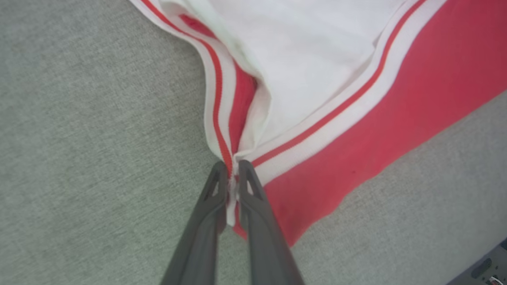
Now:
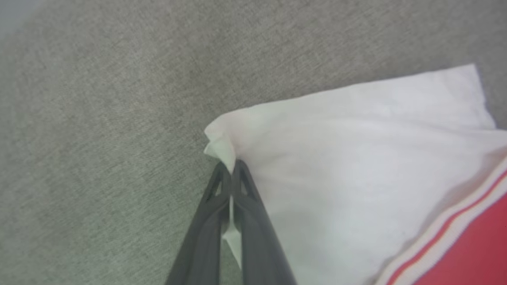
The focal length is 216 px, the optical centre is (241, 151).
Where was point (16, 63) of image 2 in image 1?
out of view
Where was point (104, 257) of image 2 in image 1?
out of view
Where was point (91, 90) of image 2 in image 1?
out of view
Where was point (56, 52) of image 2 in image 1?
out of view
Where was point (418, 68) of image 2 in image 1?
out of view
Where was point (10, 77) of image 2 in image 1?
out of view
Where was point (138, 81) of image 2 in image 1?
out of view
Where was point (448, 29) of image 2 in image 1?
out of view
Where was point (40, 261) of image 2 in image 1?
out of view
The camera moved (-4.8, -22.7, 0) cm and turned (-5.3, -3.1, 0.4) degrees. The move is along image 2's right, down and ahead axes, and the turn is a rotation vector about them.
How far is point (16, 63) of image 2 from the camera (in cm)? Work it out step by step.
Same point in image 1: out of view, so can't triangulate
Estimated depth ≈ 10.4 cm
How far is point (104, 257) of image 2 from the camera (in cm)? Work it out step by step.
Same point in image 1: out of view, so can't triangulate
Estimated depth ≈ 10.3 cm
